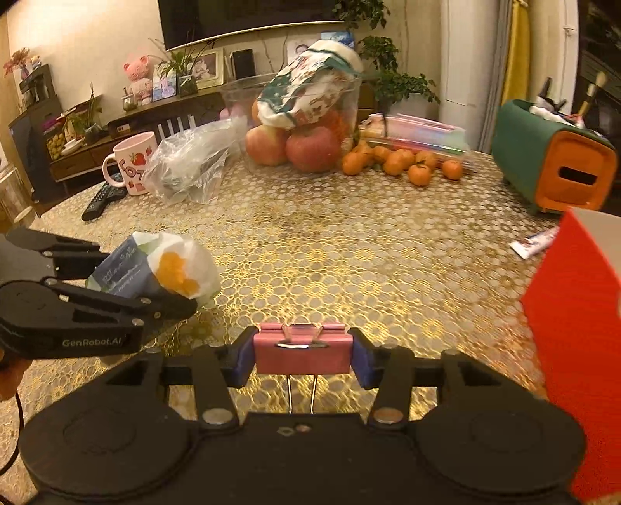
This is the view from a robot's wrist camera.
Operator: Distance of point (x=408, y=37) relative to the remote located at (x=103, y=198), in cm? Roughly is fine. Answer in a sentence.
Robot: My estimate is 165 cm.
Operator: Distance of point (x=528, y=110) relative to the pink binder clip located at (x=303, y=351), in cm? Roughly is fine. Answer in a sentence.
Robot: My estimate is 49 cm.
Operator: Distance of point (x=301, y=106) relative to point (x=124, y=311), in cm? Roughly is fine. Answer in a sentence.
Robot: My estimate is 34 cm.
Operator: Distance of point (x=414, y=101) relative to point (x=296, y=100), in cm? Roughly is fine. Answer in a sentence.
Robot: My estimate is 128 cm.
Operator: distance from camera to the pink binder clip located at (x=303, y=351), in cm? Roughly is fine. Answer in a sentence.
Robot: I'd say 12 cm.
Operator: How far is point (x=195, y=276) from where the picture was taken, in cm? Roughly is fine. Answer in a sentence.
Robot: It's roughly 18 cm from the lens.
